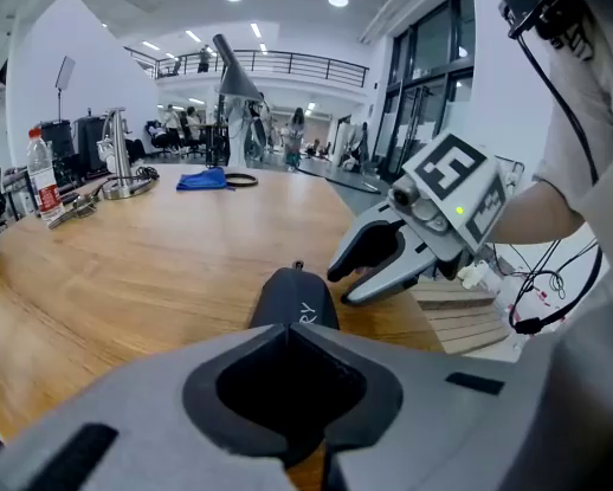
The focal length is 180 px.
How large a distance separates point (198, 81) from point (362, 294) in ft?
20.527

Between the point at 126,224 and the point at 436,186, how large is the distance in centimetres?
47.1

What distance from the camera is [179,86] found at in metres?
3.170

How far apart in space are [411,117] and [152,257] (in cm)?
501.9

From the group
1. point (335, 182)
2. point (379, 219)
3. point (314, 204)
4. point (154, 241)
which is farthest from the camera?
point (335, 182)

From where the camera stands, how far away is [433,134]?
9.234 ft

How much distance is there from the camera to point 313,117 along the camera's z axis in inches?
196.17

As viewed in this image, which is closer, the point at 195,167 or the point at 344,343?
the point at 344,343

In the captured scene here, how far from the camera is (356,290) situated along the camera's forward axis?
6.93 inches

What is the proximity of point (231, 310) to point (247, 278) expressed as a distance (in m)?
0.051

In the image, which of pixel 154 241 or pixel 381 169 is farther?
pixel 381 169

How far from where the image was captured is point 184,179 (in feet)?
1.504

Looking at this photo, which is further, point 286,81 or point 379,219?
point 286,81

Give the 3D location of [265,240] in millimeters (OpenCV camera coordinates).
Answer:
(-68, -8, 293)

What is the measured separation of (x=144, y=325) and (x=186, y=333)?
0.147ft

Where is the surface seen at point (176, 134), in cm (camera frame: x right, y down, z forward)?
(-310.8, -273.3, 321.7)

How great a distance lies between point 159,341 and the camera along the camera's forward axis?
0.119m

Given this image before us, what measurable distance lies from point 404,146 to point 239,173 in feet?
14.547

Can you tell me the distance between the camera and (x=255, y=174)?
0.692m

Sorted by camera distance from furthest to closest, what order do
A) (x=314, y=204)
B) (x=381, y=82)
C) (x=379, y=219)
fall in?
1. (x=381, y=82)
2. (x=314, y=204)
3. (x=379, y=219)

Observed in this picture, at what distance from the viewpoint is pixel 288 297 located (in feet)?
0.450

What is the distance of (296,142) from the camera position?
3.976 metres

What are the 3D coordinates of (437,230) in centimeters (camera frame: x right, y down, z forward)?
(11.7, -1.2, 14.3)
